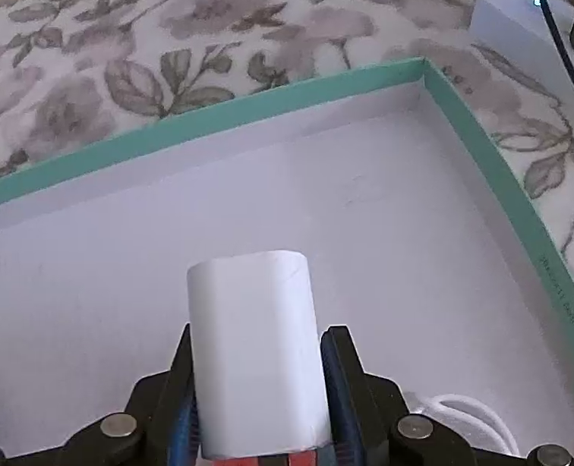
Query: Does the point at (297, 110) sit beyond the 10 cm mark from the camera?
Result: Yes.
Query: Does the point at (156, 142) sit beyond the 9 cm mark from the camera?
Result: Yes.
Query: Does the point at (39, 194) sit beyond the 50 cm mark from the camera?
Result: No.
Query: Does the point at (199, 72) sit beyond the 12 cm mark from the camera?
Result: Yes.
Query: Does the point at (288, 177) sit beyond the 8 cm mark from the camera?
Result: Yes.
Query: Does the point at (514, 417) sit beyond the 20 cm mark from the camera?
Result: No.
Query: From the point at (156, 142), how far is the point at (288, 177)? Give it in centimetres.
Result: 5.8 cm.
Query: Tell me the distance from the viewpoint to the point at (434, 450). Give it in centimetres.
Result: 7.3 cm.
